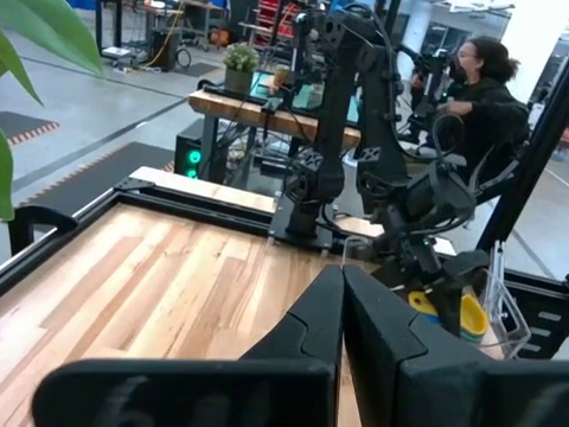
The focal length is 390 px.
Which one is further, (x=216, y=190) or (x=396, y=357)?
(x=216, y=190)

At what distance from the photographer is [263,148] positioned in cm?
295.4

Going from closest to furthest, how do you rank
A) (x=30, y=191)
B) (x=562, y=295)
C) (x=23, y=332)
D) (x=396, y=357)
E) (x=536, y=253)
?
1. (x=396, y=357)
2. (x=23, y=332)
3. (x=562, y=295)
4. (x=30, y=191)
5. (x=536, y=253)

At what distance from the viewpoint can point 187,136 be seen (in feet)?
7.653

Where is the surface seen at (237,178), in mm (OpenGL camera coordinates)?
(-320, 241, -2694)

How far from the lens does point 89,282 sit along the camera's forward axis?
0.571 m

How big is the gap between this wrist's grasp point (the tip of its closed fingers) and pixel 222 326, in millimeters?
468

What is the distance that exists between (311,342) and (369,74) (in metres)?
0.581

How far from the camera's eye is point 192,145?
2292 millimetres

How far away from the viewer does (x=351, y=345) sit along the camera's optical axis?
0.289ft

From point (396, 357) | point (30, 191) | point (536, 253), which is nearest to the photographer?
point (396, 357)

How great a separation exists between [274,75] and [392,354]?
2266 mm

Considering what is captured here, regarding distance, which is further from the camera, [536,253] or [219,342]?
[536,253]

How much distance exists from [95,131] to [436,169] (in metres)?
3.587

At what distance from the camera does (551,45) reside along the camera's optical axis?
3575mm

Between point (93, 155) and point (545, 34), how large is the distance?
168.20 inches

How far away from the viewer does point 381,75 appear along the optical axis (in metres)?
0.574

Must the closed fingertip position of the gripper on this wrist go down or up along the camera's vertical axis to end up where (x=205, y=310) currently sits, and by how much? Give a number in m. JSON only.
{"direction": "down", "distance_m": 0.121}

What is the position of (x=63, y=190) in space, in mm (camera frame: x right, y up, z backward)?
(-1399, 145, -2517)

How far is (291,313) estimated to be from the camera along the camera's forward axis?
0.075 meters

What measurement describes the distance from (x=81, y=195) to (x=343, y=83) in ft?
7.682

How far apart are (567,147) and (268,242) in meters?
5.922

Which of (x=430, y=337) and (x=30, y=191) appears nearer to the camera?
(x=430, y=337)

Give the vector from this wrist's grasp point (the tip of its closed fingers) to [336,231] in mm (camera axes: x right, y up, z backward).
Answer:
(90, -18, -680)

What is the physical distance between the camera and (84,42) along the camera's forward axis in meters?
0.120

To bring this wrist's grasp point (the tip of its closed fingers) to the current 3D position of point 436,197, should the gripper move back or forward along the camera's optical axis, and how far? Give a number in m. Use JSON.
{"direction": "forward", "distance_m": 0.394}

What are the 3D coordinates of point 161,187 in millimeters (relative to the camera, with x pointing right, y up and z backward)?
(-262, 54, -842)
